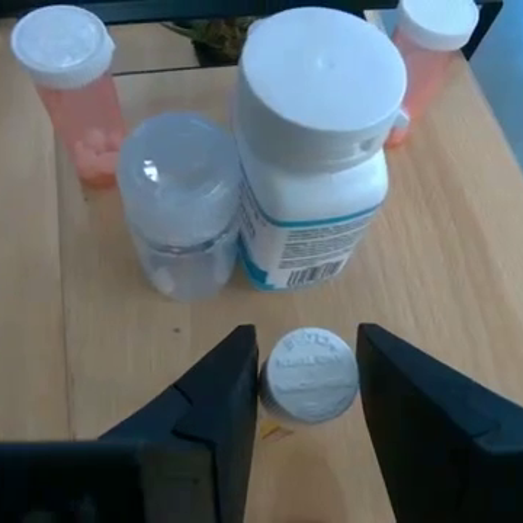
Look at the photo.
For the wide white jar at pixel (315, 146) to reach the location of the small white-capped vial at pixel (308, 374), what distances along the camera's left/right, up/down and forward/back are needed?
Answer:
Left by 0.003 metres, then down by 0.048 metres, then back by 0.015 metres
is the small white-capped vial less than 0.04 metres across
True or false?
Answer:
True
